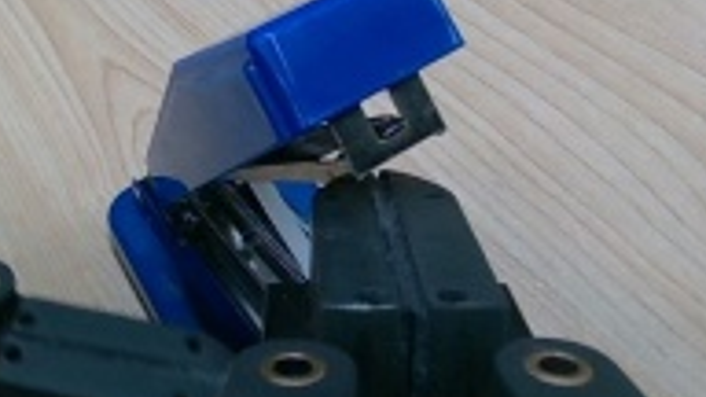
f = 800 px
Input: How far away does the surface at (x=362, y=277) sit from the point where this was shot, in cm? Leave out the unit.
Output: 8.5
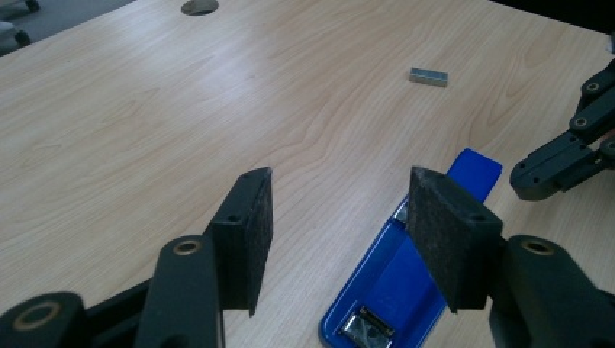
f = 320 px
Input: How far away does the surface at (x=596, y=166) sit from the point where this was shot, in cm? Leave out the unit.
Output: 16.2
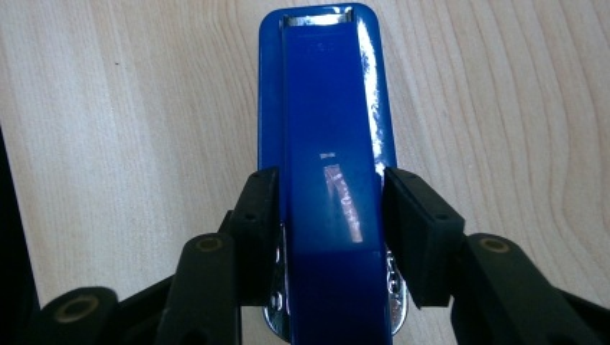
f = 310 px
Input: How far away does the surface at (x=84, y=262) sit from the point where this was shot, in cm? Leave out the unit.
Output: 13.6
